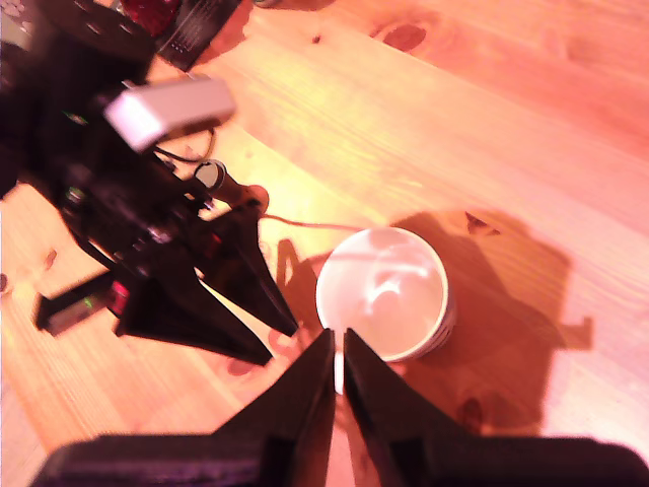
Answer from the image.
In this image, the depth of the surface at x=317, y=15 is roughly 47.0 cm.
The distance between the camera and the surface at x=20, y=158 comes out to 24.6 cm.
Straight-line distance, the surface at x=317, y=15 to the surface at x=20, y=158: 32.8 cm.
